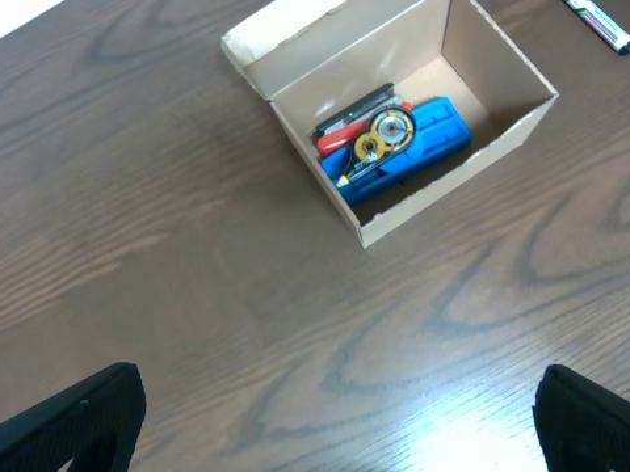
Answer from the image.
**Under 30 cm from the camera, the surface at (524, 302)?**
No

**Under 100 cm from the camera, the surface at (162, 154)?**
Yes

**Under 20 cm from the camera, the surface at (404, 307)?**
No

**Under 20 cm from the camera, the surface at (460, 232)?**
No

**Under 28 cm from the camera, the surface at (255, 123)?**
No

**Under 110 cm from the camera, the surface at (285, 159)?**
Yes

